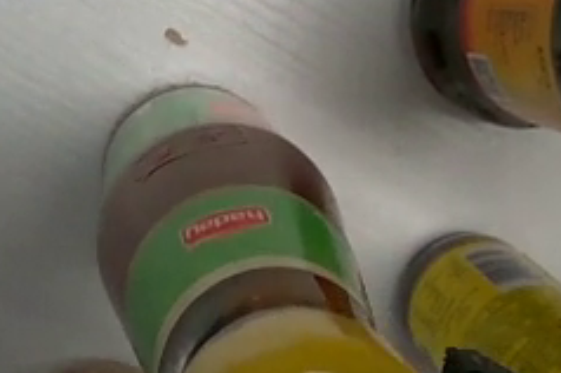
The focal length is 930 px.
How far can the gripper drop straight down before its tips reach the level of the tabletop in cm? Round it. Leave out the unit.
14
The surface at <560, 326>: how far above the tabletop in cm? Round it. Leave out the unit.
8
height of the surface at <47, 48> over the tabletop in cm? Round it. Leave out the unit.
0
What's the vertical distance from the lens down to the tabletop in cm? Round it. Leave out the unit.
28
